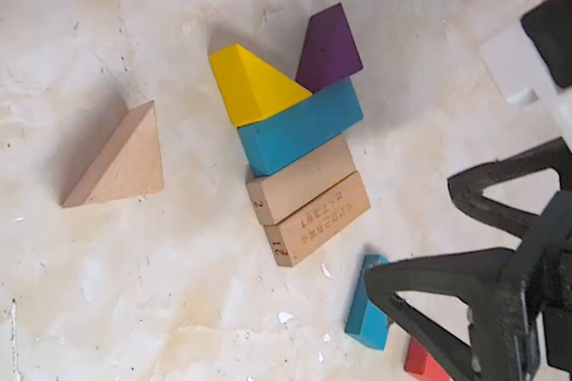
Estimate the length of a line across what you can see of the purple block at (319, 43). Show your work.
Actual span ≈ 4.5 cm
Edge pixels: (311, 18), (333, 83)
Apparent span = √((333 - 311)² + (83 - 18)²) = 69 px
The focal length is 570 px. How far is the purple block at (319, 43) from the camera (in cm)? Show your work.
Depth = focal length × actual span / apparent span = 570 × 4.5 / 69 = 37.2 cm
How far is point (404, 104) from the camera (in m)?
0.426
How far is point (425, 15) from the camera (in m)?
0.458
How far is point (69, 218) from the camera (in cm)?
26.6
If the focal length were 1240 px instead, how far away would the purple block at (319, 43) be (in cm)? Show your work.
Depth = focal length × actual span / apparent span = 1240 × 4.5 / 69 = 80.9 cm
